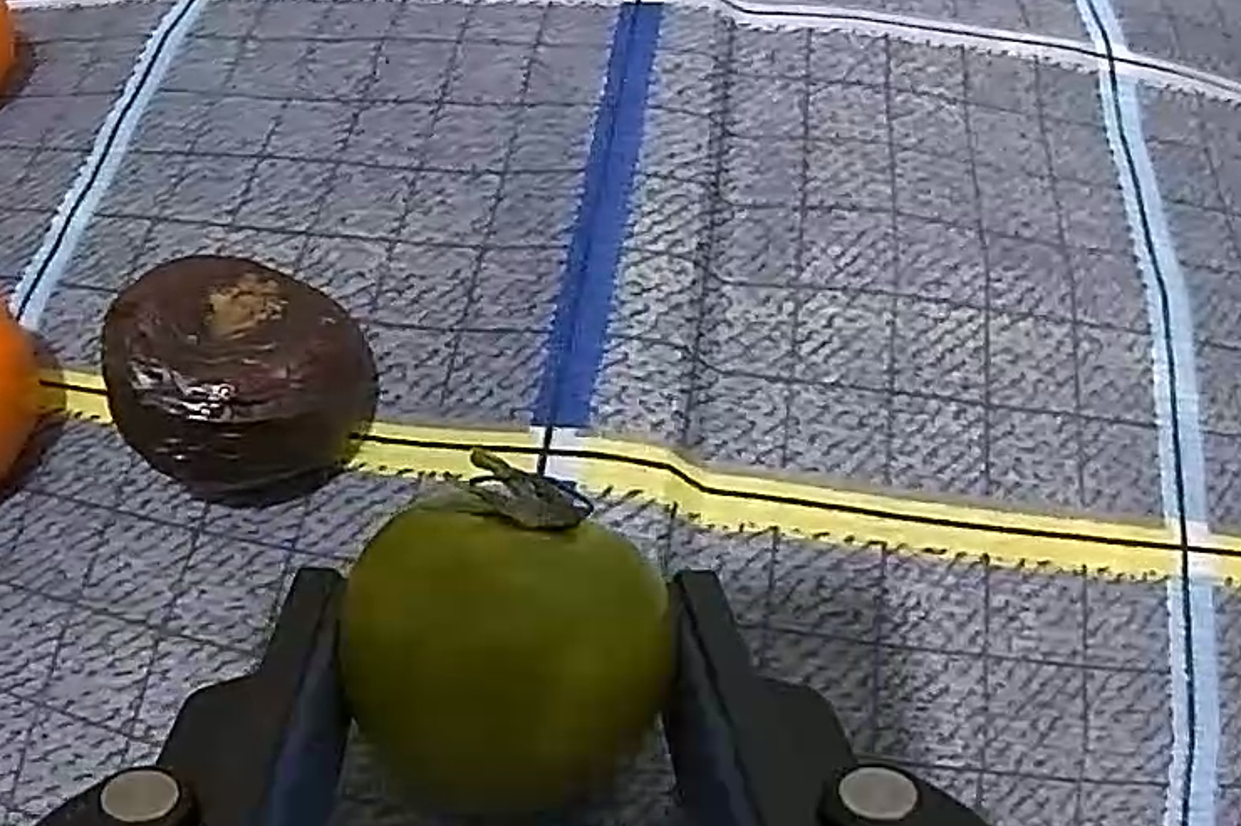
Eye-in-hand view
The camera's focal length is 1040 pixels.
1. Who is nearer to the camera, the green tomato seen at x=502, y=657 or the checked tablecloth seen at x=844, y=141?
The green tomato is nearer the lens.
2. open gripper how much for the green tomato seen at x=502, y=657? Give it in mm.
My estimate is 35 millimetres.
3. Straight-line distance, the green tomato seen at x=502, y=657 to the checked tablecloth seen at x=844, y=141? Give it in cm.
Somewhere around 12.5 centimetres.
